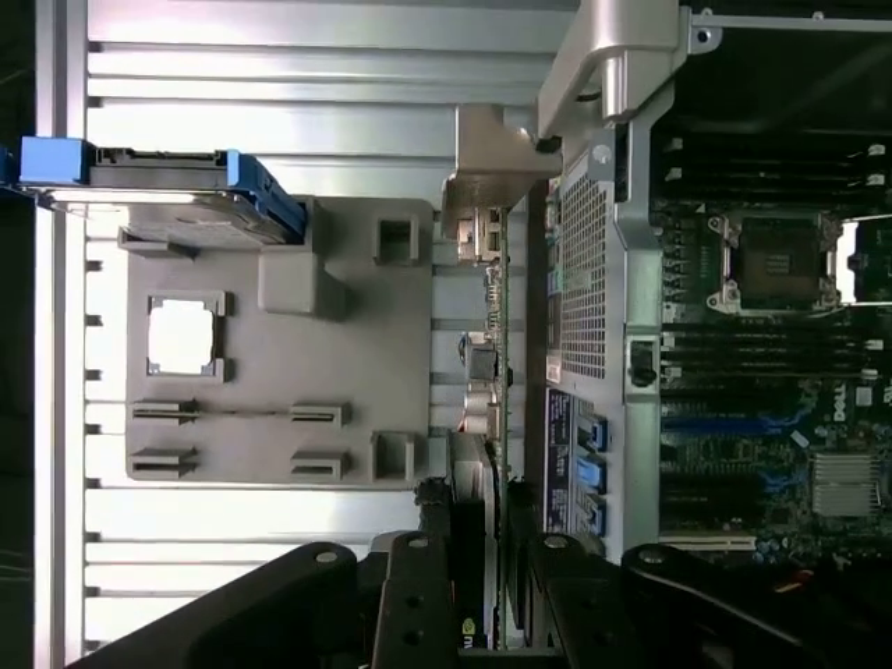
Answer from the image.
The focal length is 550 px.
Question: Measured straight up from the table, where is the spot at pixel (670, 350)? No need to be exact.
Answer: Its height is 2 cm.

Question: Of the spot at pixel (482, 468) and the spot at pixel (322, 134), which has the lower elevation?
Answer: The spot at pixel (322, 134) is lower.

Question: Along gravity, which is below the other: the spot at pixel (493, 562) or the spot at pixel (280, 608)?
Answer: It's the spot at pixel (493, 562).

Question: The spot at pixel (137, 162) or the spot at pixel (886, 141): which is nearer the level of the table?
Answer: It's the spot at pixel (886, 141).

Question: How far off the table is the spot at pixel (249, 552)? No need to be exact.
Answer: It's 0 cm up.

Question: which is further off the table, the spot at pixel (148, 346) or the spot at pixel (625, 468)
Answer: It's the spot at pixel (625, 468).

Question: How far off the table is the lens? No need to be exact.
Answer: The camera is at 40 cm.

